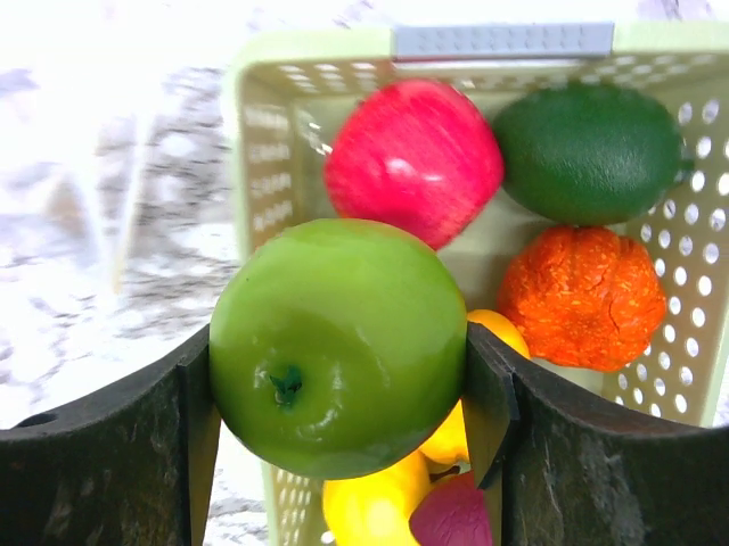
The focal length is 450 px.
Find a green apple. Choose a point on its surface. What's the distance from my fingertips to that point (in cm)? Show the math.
Where the fingertips would meet: pixel (346, 330), depth ≈ 14.9 cm
Green apple: pixel (337, 327), depth ≈ 10.4 cm
Forward = object depth - fingertip depth = 10.4 - 14.9 = -4.5 cm
Right of the fingertips ≈ 0.0 cm
Down from the fingertips ≈ -0.6 cm
Straight-line distance = √(forward² + right² + down²) = √((-4.5)² + 0.0² + (-0.6)²) = 4.5 cm
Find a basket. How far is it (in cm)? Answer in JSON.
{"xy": [294, 84], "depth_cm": 20.6}
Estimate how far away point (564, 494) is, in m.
0.072
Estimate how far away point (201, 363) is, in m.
0.114
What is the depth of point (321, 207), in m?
0.263
